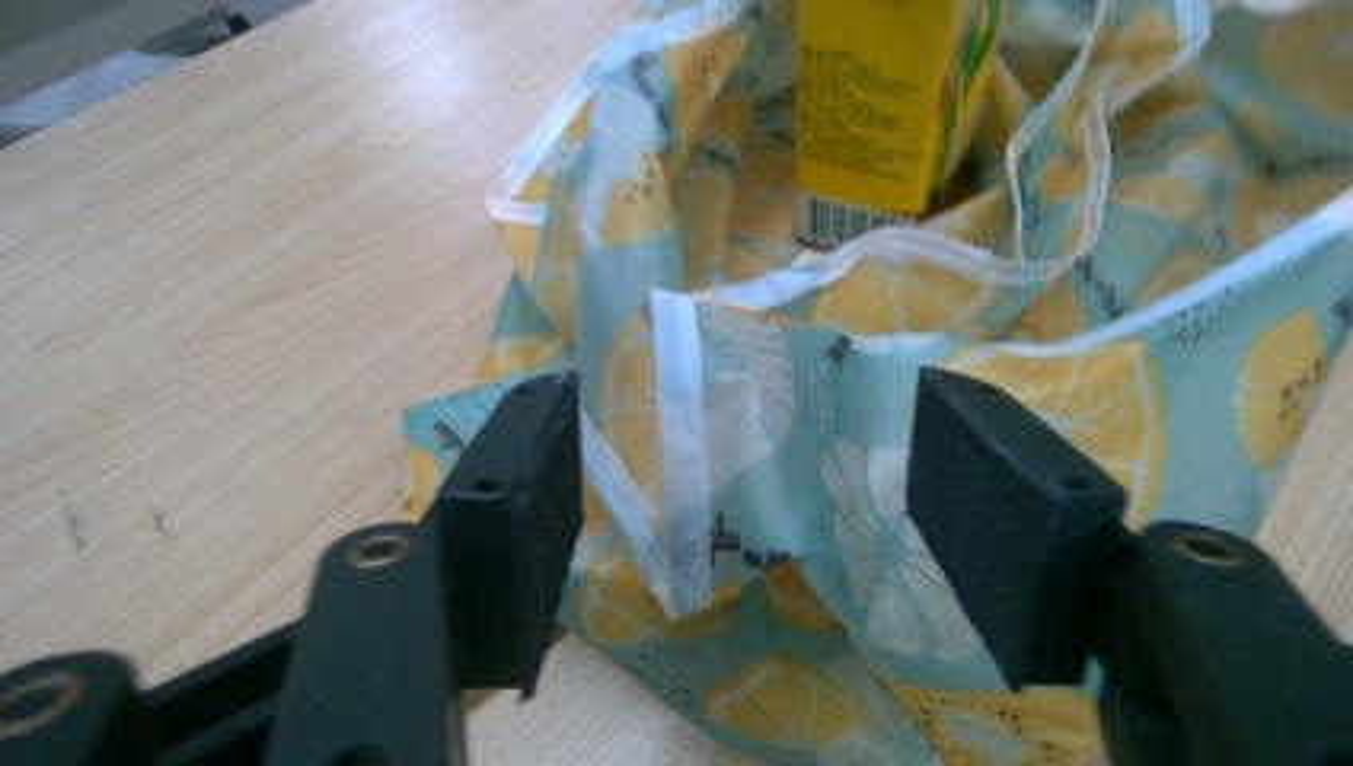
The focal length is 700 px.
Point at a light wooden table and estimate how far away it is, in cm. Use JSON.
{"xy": [240, 288], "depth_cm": 26.7}
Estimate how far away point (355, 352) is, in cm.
23.7
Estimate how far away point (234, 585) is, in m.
0.190
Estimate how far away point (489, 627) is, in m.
0.073
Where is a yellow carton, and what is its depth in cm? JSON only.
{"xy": [885, 97], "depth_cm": 18.0}
